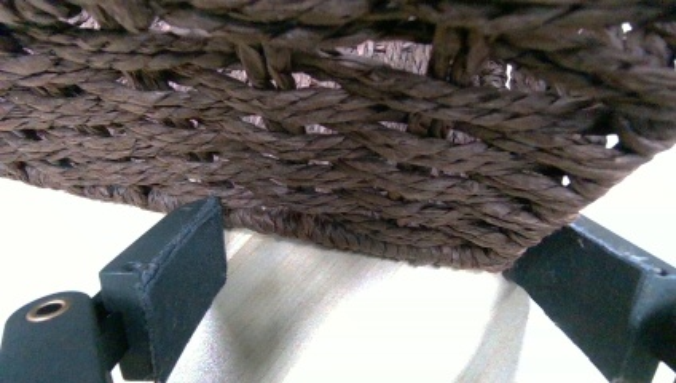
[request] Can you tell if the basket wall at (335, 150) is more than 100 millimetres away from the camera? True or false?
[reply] False
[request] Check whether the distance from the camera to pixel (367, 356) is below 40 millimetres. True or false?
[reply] False
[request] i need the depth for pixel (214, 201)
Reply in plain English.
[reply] Close to 83 millimetres.
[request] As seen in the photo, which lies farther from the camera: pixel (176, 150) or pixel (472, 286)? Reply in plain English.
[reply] Pixel (472, 286) is the more distant one.
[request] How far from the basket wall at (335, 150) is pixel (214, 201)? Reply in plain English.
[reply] I'd say 35 millimetres.
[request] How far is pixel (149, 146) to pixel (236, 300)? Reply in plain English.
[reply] Looks like 49 millimetres.
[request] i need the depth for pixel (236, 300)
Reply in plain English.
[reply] That's 99 millimetres.
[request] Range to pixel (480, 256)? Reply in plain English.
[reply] That's 90 millimetres.
